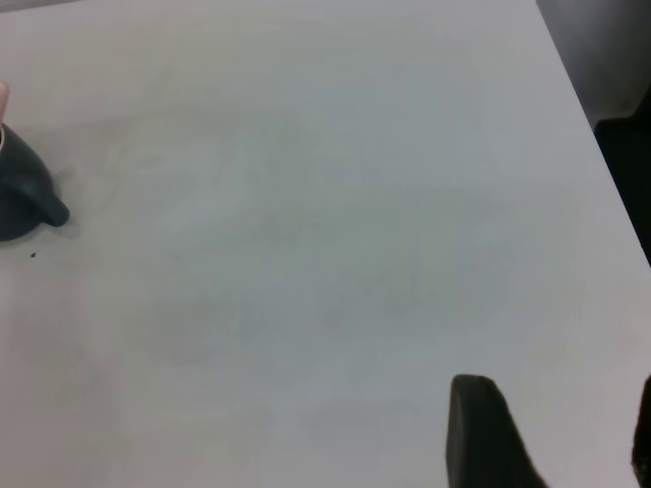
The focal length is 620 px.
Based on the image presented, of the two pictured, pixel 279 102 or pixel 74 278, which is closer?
pixel 74 278

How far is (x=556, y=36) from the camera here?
93.0 centimetres

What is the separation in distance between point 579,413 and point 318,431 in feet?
0.631

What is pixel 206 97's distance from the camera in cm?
63.4

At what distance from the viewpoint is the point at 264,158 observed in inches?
23.32

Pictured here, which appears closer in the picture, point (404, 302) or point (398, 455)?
point (398, 455)

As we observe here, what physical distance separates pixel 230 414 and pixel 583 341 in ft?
0.915

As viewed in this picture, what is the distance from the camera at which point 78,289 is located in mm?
532

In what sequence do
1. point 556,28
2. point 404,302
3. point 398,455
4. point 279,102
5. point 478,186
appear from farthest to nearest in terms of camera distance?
point 556,28 > point 279,102 > point 478,186 > point 404,302 > point 398,455

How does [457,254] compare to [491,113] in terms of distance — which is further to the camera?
[491,113]

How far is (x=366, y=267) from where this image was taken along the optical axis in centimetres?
52.8

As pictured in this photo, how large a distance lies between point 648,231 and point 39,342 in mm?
751

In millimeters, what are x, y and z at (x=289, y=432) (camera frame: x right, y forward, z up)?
(-23, 463, -137)

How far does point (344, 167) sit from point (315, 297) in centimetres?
13.7

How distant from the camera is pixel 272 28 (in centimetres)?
67.9

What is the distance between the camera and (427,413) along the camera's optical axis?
46.5cm

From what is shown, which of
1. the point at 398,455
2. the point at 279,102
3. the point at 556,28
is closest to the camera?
the point at 398,455

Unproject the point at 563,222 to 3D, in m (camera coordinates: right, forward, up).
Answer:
(0.211, 0.541, 0.024)

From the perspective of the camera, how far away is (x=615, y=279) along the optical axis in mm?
512

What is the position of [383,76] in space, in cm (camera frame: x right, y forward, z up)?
(6.6, 63.6, 17.7)

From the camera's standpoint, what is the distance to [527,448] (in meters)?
0.448

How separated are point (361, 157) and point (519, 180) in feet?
0.477

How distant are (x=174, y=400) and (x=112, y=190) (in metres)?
0.215
